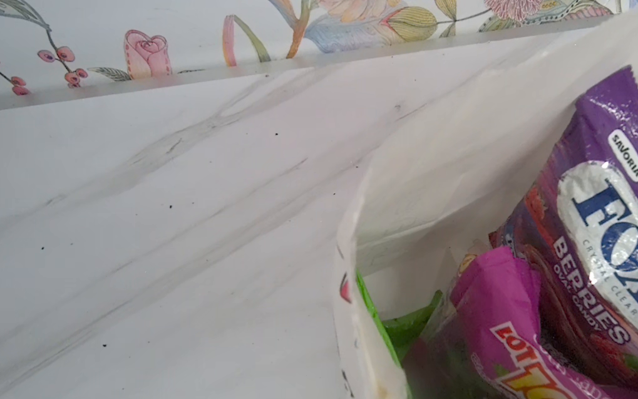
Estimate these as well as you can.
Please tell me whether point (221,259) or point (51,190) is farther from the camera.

Point (51,190)

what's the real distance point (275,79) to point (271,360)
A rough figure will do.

30 centimeters

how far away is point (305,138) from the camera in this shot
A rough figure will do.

46 centimeters

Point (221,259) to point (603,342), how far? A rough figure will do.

32 centimeters

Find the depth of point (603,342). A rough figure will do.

15 centimeters

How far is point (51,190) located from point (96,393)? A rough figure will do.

20 centimeters

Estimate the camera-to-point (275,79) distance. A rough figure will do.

52 centimeters

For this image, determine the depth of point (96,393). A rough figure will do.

36 centimeters

